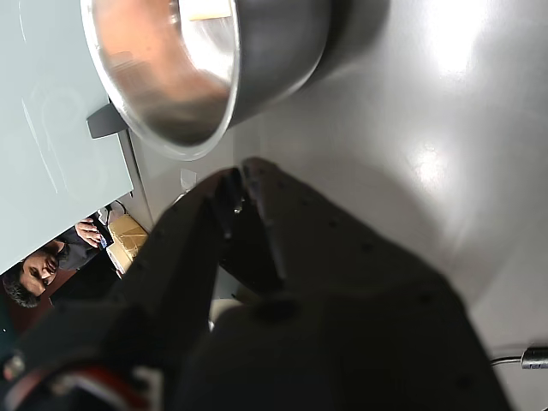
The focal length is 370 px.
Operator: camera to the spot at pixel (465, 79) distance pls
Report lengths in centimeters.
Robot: From the viewpoint of this photo, the spot at pixel (465, 79) is 17.8 cm away.
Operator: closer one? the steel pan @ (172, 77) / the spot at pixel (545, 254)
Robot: Of the steel pan @ (172, 77) and the spot at pixel (545, 254), nearest the camera position is the spot at pixel (545, 254).
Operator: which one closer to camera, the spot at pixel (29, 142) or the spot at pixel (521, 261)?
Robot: The spot at pixel (29, 142) and the spot at pixel (521, 261) differ in depth, and the closer of them is the spot at pixel (521, 261).
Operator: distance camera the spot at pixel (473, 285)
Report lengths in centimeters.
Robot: The spot at pixel (473, 285) appears at a camera distance of 24.8 cm.
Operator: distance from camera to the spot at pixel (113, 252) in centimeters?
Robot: Measured from the camera, the spot at pixel (113, 252) is 73.9 cm away.
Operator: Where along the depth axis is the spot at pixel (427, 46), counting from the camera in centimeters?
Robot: The distance between the camera and the spot at pixel (427, 46) comes out to 18.5 cm.
